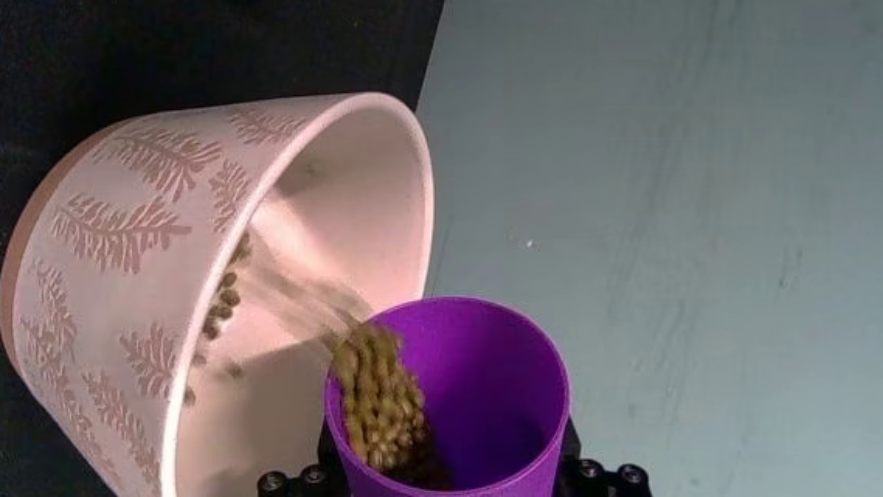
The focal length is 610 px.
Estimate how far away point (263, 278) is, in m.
0.232
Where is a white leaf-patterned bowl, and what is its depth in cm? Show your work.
Position in the image: (179, 177)
Endpoints: (87, 460), (322, 97)
Apparent size = √((322 − 87)² + (460 − 97)²) = 432 px
Actual size ≈ 9.9 cm
Depth = focal length × actual size ÷ apparent size = 610 × 9.9 ÷ 432 = 14.0 cm
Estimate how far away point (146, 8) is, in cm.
17.9
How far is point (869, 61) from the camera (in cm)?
55.3
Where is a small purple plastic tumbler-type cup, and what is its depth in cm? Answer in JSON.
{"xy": [489, 368], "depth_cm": 15.6}
